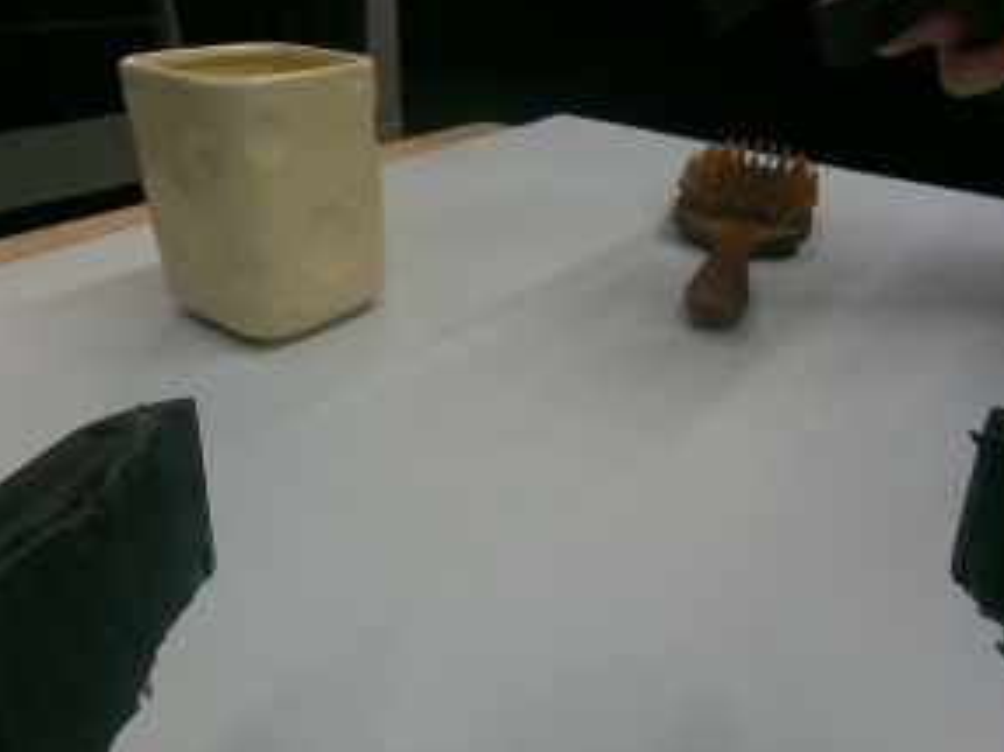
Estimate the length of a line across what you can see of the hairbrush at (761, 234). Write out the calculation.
True size ≈ 7.0 cm
Edge pixels: (683, 234), (806, 234)
Apparent size = 806 - 683 = 123 px
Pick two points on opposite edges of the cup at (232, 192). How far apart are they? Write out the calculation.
True size ≈ 9.9 cm
Edge pixels: (147, 199), (381, 182)
Apparent size = √((381 - 147)² + (199 - 182)²) = 235 px
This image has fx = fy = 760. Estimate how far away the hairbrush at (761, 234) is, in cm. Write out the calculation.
Distance = focal length × true size / apparent size = 760 × 7.0 / 123 = 43.3 cm
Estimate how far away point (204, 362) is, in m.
0.321
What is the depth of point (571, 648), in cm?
20.2
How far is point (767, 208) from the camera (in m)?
0.446
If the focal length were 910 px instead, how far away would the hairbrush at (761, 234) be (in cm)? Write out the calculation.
Distance = focal length × true size / apparent size = 910 × 7.0 / 123 = 51.8 cm
